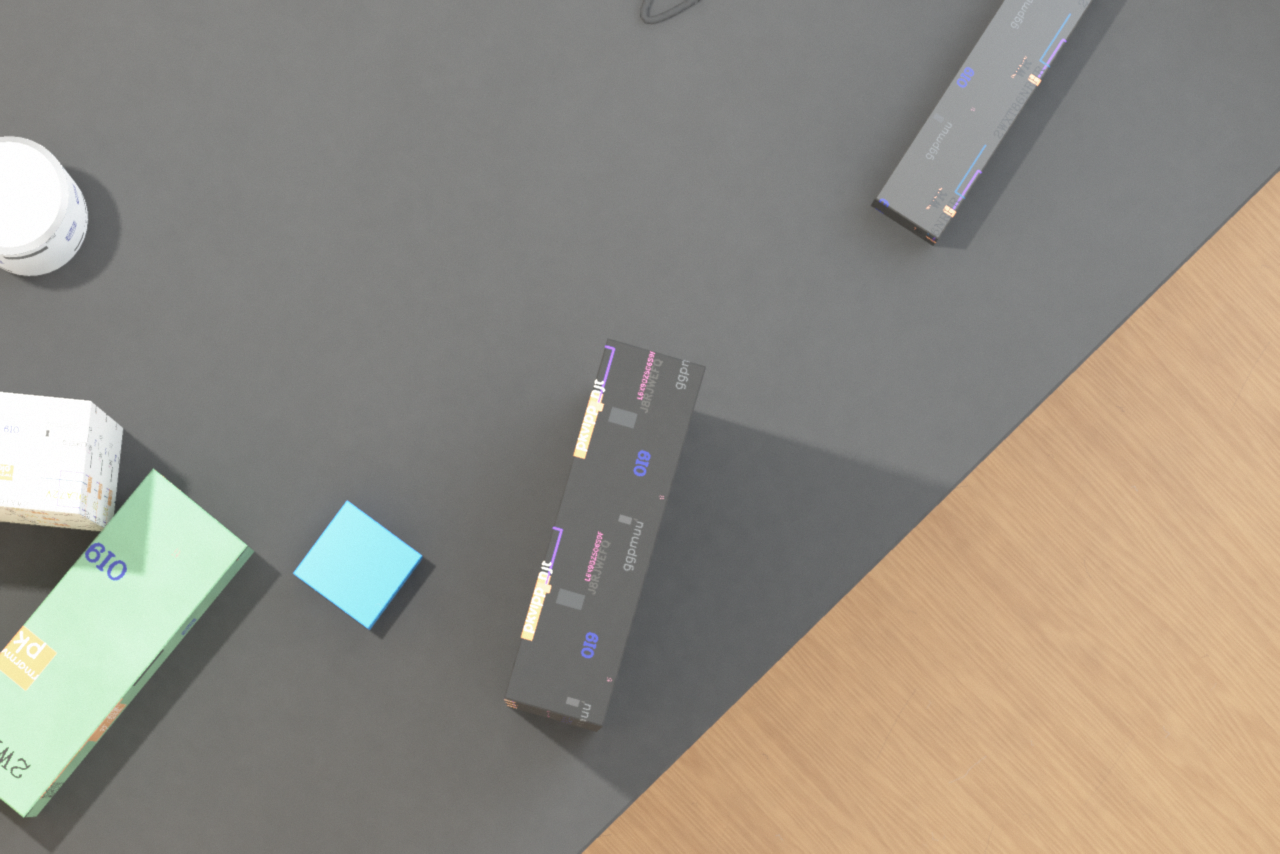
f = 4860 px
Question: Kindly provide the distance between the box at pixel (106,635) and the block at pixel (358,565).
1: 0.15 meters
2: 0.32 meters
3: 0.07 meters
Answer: 1

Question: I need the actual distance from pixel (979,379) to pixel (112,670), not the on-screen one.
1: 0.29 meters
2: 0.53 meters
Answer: 2

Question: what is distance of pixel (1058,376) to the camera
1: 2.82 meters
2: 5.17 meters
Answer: 1

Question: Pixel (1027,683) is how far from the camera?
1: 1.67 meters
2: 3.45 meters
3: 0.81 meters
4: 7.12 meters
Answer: 2

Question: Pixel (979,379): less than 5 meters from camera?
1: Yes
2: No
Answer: 1

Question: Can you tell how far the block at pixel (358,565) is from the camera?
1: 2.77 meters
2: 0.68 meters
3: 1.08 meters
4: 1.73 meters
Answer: 1

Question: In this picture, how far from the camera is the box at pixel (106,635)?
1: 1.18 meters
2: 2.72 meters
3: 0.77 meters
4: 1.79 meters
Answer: 2

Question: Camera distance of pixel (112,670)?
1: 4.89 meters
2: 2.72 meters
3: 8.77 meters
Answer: 2

